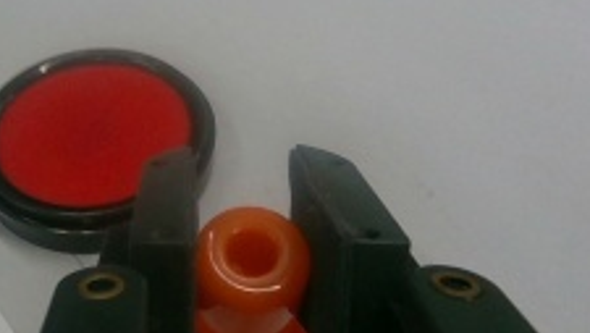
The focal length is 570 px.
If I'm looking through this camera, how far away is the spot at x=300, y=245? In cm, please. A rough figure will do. 9 centimetres
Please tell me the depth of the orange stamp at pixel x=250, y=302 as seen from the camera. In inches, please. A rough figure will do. 3 inches
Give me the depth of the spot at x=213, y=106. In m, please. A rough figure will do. 0.18 metres
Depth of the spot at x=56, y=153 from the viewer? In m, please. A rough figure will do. 0.14 metres
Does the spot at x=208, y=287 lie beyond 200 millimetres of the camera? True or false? False
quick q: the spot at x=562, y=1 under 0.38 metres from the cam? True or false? True
